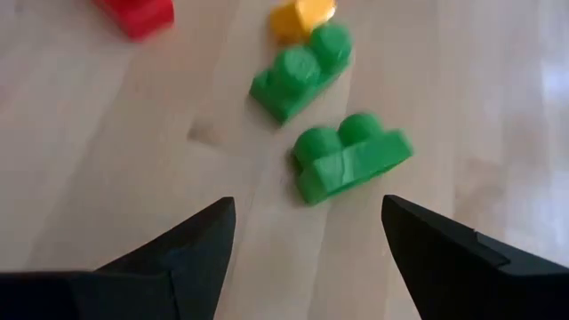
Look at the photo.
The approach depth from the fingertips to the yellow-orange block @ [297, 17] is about 0.102 m.
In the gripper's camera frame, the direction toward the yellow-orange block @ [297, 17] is up.
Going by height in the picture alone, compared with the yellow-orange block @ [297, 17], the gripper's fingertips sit lower.
